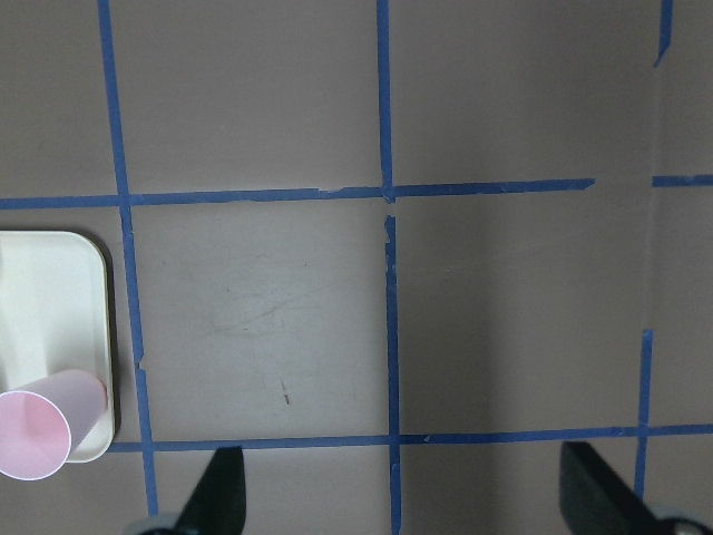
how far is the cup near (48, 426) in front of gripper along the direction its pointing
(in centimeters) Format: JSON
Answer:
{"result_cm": 30}
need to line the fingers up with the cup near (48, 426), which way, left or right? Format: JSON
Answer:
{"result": "left"}
